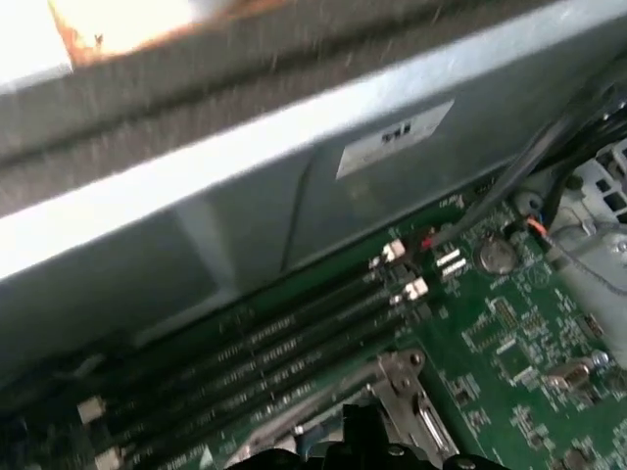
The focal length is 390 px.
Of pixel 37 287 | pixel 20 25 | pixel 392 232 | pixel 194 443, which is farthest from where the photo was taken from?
pixel 20 25

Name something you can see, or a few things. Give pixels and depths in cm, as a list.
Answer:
- round silver coin battery [497, 256]: 20.2 cm

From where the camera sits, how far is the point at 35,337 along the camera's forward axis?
0.353 ft

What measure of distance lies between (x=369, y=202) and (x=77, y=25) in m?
0.21

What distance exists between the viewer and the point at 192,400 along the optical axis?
16.8 centimetres

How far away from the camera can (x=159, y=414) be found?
16.5 centimetres

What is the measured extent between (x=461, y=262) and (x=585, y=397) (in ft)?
0.28

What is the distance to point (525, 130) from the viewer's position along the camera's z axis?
0.17m

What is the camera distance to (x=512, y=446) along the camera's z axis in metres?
0.18

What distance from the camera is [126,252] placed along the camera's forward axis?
8.7 cm

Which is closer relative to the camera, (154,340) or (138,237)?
(138,237)

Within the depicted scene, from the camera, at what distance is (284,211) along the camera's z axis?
0.10 m

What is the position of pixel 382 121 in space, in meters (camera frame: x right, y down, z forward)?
(0.014, -0.025, 0.081)

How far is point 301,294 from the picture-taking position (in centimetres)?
18.8

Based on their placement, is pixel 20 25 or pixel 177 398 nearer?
pixel 177 398

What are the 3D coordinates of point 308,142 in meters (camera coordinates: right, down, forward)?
(-0.001, -0.011, 0.045)

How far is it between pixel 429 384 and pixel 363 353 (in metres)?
0.04

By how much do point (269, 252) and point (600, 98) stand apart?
11.7 centimetres
